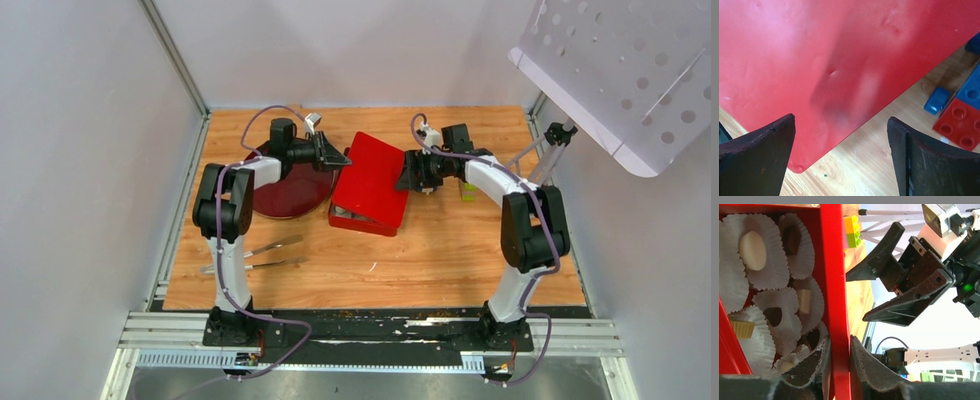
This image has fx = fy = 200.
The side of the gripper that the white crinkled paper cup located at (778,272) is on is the left.
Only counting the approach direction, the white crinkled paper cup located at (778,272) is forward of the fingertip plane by 11.0 centimetres.
